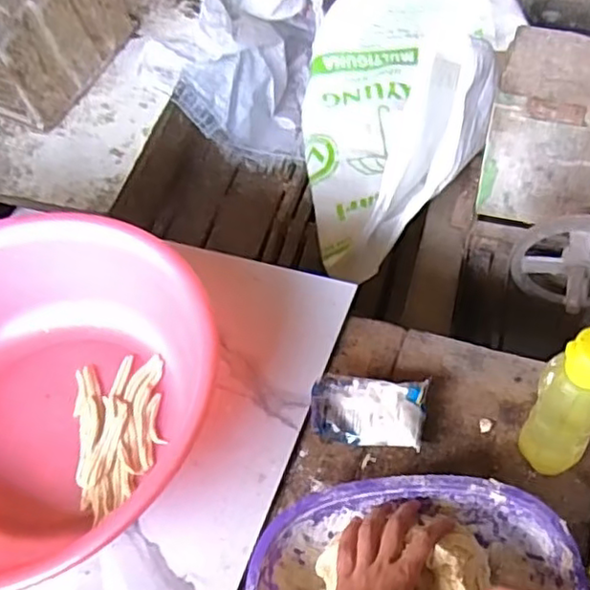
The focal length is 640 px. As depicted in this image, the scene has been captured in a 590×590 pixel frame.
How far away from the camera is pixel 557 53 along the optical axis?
906 mm

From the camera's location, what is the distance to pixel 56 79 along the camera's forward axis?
1.414 m

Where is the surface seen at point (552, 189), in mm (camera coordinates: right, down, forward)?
(391, -155, 981)

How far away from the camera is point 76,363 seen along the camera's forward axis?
2.658ft

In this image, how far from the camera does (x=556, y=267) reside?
966 millimetres

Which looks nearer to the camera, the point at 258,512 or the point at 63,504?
the point at 258,512

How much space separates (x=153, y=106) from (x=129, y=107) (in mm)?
47

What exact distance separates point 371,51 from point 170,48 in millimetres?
402

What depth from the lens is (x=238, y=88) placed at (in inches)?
58.84

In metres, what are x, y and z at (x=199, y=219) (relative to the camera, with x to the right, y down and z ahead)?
(-0.190, -0.144, 1.443)

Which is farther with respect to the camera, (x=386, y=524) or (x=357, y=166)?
(x=357, y=166)

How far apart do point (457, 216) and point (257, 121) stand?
0.623 meters

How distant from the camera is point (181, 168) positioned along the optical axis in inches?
58.62

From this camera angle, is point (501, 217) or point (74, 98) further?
point (74, 98)

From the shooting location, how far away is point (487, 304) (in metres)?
1.159

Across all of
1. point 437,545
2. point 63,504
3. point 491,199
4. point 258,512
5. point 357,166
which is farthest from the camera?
point 357,166

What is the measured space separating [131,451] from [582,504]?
0.494 m

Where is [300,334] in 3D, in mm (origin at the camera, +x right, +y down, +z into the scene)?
(10, 51, 793)

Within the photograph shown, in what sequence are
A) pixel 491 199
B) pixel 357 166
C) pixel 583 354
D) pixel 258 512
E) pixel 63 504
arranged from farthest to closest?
pixel 357 166 > pixel 491 199 > pixel 63 504 > pixel 258 512 > pixel 583 354

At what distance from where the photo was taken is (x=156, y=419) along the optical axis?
29.32 inches

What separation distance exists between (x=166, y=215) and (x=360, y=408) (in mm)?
870

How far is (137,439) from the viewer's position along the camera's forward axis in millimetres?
728

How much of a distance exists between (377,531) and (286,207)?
96.5 cm
